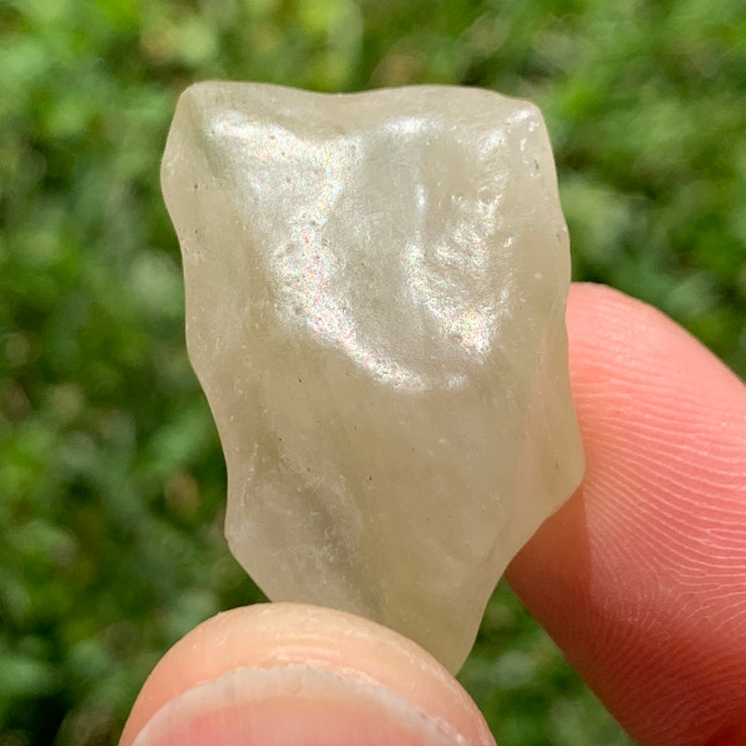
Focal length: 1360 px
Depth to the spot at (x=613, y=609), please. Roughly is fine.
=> Roughly 3 inches from the viewpoint.
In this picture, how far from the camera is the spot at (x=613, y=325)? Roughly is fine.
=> Around 3 inches.
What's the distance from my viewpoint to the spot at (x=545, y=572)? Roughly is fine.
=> The camera is 3 inches from the spot at (x=545, y=572).
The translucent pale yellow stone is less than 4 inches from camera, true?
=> yes
